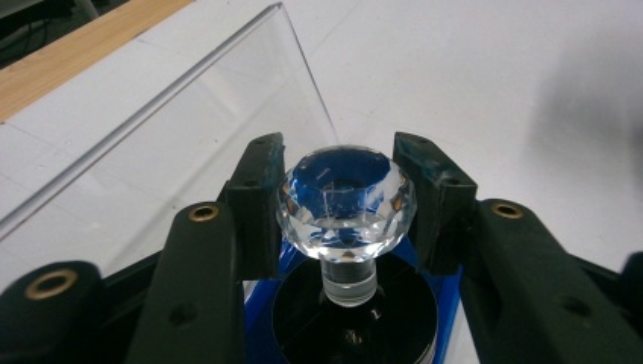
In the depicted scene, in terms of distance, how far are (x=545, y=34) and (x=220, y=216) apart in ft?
1.144

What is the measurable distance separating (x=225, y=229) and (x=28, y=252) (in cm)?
16.7

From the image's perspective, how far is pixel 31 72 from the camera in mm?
286

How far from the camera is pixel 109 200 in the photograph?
0.621 ft

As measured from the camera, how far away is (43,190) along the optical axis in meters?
0.193

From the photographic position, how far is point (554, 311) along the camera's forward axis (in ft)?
0.167

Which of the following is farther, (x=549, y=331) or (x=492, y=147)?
(x=492, y=147)

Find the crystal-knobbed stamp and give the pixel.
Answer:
(346, 200)

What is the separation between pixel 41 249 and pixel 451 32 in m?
0.340

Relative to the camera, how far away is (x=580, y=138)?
22.1cm

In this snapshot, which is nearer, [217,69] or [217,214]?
[217,214]

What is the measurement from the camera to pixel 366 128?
0.740 ft

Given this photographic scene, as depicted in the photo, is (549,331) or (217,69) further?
(217,69)

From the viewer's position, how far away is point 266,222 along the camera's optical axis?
8.2 centimetres

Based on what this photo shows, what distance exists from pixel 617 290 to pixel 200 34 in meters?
0.324

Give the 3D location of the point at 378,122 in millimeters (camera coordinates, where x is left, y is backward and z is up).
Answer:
(-39, -229, 42)

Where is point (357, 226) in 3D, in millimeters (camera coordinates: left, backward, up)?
(-9, -81, -11)

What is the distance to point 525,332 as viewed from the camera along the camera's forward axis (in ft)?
0.175
